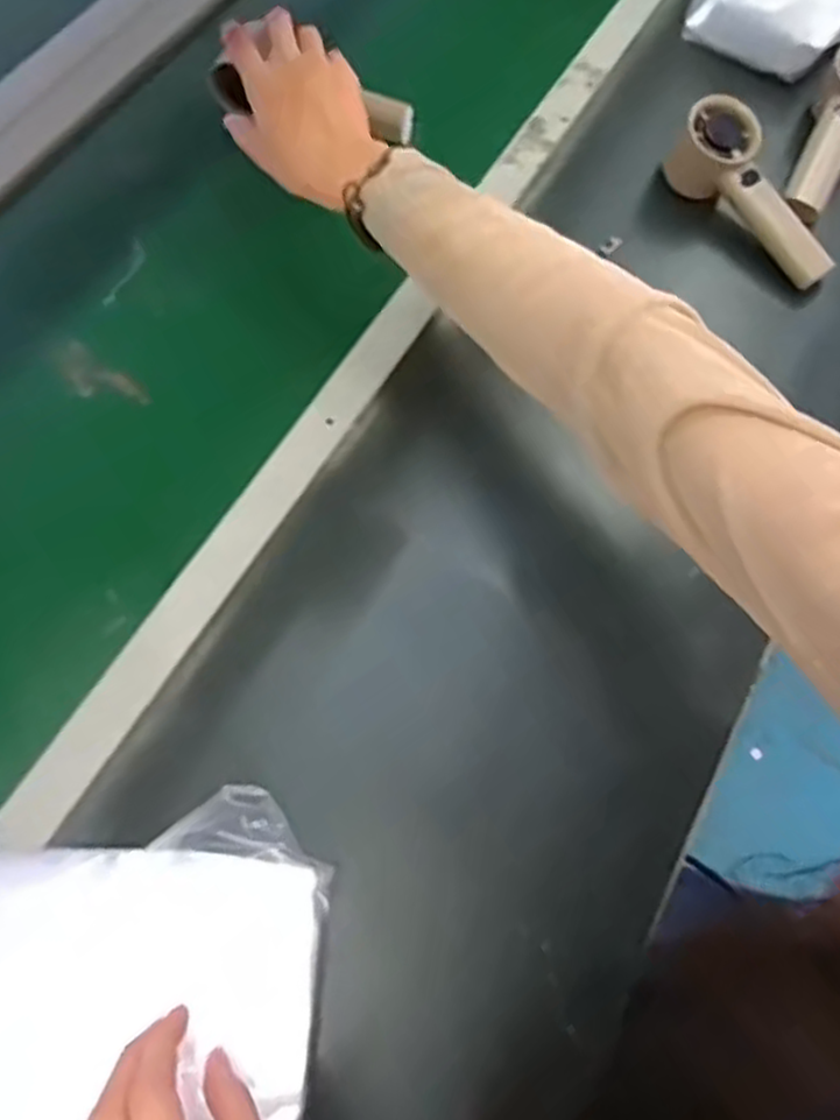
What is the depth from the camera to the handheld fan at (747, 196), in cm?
63.1
